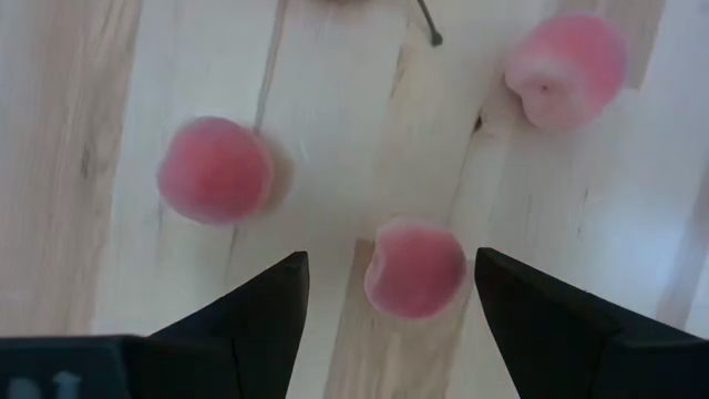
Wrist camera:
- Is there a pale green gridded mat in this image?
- No.
